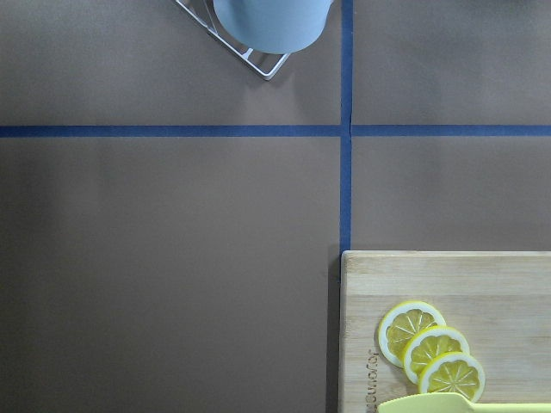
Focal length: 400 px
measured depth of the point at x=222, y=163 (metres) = 0.35
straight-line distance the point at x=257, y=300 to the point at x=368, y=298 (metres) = 0.10
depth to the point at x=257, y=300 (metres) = 0.36
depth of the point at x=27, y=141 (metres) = 0.35
